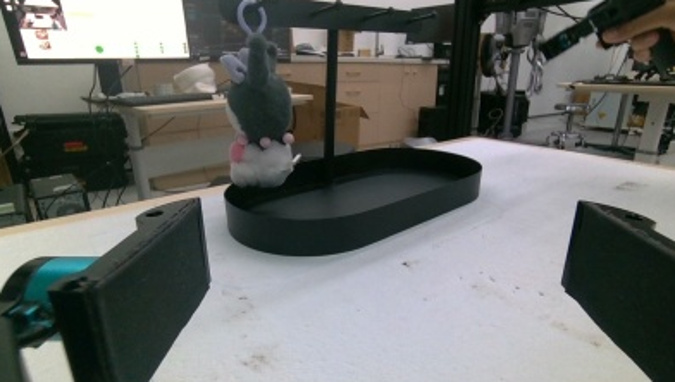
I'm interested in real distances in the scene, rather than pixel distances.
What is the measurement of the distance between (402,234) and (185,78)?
1.69 meters

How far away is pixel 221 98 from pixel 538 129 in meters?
3.65

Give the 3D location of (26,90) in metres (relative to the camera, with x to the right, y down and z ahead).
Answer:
(-2.033, -0.660, 2.477)

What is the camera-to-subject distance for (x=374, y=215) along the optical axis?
28.6cm

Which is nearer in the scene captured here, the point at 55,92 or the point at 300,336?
the point at 300,336

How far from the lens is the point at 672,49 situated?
41.8 cm

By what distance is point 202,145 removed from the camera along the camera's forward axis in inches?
70.28

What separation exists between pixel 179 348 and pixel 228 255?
0.10m

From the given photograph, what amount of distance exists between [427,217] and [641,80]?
2143 mm

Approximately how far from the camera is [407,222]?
315 millimetres

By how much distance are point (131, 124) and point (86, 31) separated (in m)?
0.38

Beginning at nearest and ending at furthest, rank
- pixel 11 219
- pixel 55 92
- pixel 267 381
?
1. pixel 267 381
2. pixel 11 219
3. pixel 55 92

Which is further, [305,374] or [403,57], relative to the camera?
[403,57]

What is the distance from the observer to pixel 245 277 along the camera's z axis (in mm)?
246

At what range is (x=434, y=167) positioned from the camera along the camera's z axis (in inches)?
19.01

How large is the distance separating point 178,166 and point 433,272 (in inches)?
66.42

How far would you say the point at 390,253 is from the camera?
27.6 centimetres

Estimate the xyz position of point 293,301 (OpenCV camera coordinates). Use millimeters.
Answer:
(-26, 65, 219)

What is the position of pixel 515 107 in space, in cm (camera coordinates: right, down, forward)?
(202.1, -94.7, 416.1)

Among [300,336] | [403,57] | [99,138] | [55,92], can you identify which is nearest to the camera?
[300,336]

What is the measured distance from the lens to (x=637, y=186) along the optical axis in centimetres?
43.3

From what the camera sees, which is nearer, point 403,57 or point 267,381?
point 267,381

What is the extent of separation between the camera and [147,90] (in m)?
1.84
